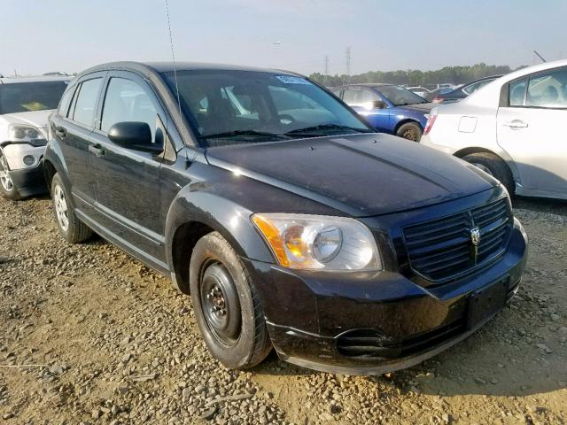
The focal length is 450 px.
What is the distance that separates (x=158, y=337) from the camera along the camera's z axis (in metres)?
2.78

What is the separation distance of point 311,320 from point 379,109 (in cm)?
846

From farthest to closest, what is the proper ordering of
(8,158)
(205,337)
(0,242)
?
1. (8,158)
2. (0,242)
3. (205,337)

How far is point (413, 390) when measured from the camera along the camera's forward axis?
7.33ft

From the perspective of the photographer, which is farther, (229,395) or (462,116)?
(462,116)

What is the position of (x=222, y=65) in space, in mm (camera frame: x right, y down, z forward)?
(-461, -1114, 3443)

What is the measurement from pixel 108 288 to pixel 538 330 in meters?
2.99

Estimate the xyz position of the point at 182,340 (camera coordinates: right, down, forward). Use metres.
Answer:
(-0.61, 0.78, 2.75)

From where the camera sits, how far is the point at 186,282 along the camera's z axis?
2.81 meters

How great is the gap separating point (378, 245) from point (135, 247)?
1907mm

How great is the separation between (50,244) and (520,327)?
412 centimetres

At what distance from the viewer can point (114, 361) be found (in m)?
2.59

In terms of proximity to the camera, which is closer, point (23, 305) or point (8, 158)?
point (23, 305)

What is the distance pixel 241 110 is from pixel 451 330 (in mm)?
1852

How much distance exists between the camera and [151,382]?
2.40 meters

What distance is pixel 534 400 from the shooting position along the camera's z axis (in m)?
2.15

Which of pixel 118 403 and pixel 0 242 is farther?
pixel 0 242

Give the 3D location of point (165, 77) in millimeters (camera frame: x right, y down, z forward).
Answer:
(-780, -891, 2990)

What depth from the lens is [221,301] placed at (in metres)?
2.40

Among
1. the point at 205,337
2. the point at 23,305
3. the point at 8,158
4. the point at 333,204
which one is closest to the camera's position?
the point at 333,204

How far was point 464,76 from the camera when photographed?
1687 inches

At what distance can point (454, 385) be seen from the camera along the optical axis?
2260 mm

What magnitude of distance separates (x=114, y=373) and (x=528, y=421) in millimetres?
2071
